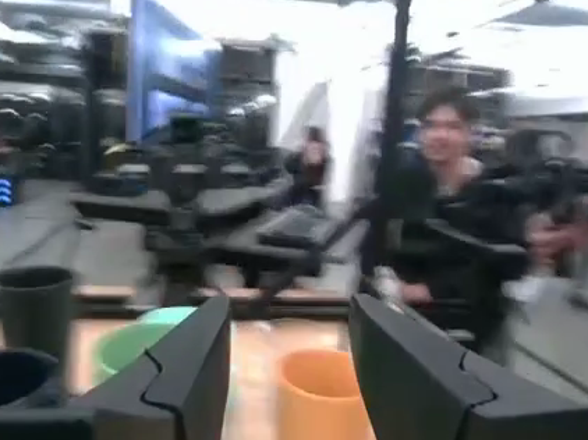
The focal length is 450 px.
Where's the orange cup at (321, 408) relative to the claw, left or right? right
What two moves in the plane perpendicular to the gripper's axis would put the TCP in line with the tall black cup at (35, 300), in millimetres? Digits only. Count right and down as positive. (-197, 125)
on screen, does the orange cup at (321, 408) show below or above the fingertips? below
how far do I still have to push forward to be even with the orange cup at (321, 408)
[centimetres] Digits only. 14.7
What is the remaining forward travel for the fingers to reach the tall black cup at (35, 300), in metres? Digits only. 0.248
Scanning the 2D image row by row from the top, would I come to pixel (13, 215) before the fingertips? yes
